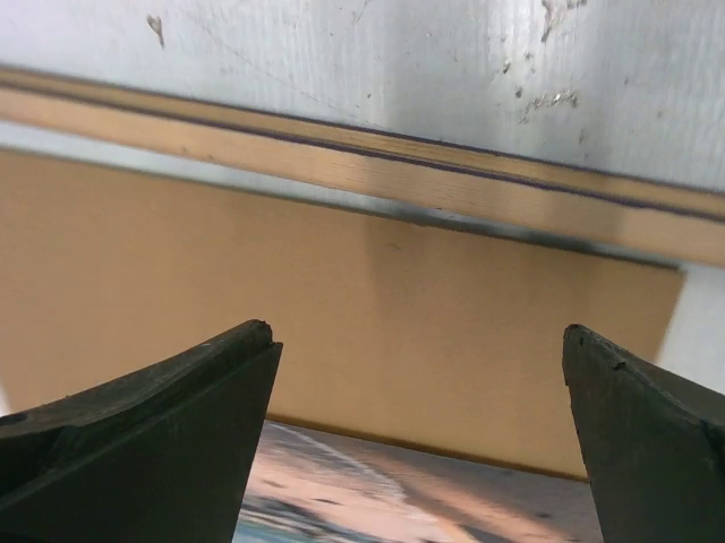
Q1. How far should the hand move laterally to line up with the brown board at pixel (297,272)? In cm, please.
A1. 6.0 to the left

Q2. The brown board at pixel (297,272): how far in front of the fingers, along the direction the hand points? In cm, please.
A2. 6.7

